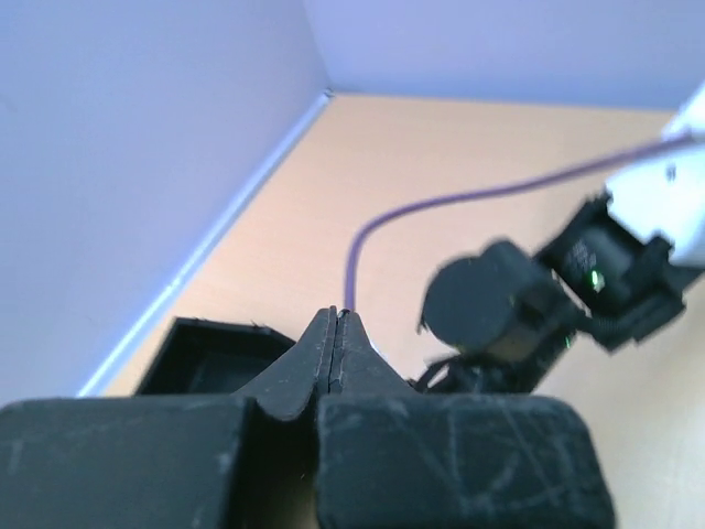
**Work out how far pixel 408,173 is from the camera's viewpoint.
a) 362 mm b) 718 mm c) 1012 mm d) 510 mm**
b

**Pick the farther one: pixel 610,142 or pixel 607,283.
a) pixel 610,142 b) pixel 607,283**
a

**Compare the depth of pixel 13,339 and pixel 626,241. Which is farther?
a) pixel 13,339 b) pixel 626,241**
a

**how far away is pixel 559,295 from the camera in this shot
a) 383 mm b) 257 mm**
b

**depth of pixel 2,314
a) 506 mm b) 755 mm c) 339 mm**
a

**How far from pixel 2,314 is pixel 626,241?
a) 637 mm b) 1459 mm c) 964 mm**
a

